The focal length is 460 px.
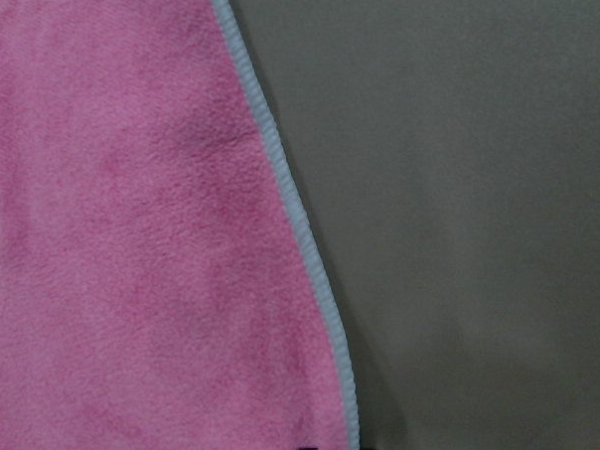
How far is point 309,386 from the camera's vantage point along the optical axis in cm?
15.8

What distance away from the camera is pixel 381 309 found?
0.15m

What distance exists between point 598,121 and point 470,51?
0.136 feet

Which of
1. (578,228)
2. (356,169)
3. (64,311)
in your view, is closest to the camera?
(578,228)

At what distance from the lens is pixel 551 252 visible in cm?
13.5

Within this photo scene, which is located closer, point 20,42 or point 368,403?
point 368,403

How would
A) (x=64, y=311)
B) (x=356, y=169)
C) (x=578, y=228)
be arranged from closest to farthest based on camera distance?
(x=578, y=228) → (x=356, y=169) → (x=64, y=311)

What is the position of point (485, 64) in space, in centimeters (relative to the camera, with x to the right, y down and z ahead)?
(5.6, -4.9, 13.9)

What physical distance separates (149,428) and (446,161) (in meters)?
0.15

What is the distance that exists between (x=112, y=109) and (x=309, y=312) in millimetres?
113

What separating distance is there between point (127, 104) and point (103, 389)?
0.12 m

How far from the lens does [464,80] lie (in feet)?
0.46

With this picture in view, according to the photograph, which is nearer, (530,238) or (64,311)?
(530,238)

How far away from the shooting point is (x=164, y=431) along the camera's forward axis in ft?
0.59

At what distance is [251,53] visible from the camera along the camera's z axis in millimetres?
165

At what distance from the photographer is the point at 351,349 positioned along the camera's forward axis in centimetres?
15.7

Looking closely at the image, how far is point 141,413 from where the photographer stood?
185 mm

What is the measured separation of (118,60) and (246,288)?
4.14 inches

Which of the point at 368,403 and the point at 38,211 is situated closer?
the point at 368,403

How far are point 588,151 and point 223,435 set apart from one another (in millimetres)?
154

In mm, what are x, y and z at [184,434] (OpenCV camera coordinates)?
(-45, 82, 177)

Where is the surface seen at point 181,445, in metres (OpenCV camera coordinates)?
(-0.046, 0.086, 0.178)

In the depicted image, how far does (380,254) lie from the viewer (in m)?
0.15
